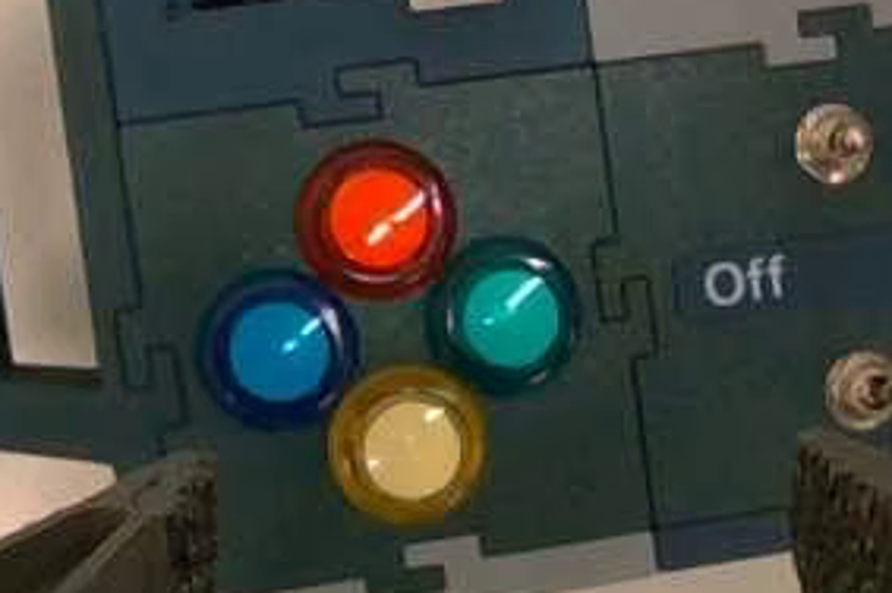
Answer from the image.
[request] Does the yellow button located at (x=411, y=446) measure wider than 0.01 metres across? (yes/no)
[reply] Yes.
[request] Checking: how far is the toggle switch located at (x=868, y=395) from my camera right now? Tell me briefly.
[reply] The camera is separated from the toggle switch located at (x=868, y=395) by 0.294 metres.
